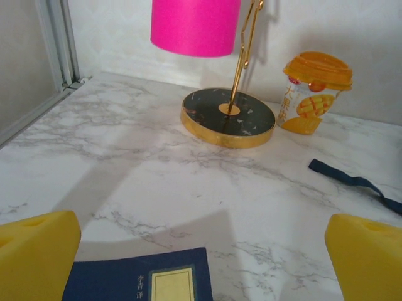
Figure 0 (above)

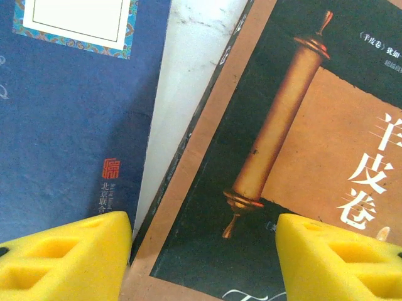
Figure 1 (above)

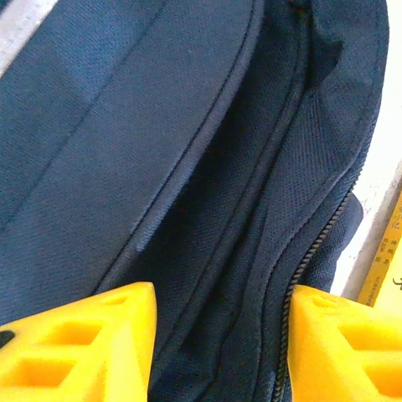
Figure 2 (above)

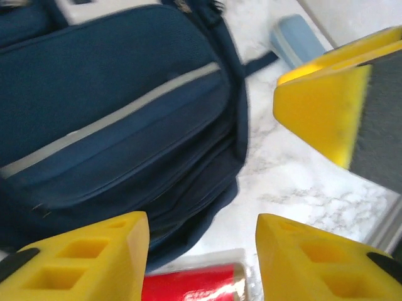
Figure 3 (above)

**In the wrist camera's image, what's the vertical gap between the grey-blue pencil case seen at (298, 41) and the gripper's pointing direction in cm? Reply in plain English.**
According to the wrist camera, the grey-blue pencil case seen at (298, 41) sits relative to the claw's center line at 2.7 centimeters up.

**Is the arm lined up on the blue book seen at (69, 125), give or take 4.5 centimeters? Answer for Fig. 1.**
no

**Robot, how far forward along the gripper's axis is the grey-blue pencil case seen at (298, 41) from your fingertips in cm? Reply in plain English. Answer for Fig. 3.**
Ignoring sideways offset, the grey-blue pencil case seen at (298, 41) is ahead of the fingertips along the tool axis by 40.6 centimeters.

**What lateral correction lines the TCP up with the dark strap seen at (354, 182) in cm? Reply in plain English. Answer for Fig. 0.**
The side-to-side move that centers the gripper on the dark strap seen at (354, 182) is 19.9 centimeters right.

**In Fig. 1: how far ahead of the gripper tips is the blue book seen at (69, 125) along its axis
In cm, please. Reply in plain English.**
Along the tool axis, the blue book seen at (69, 125) sits beyond the tool tip by 1.0 centimeters.

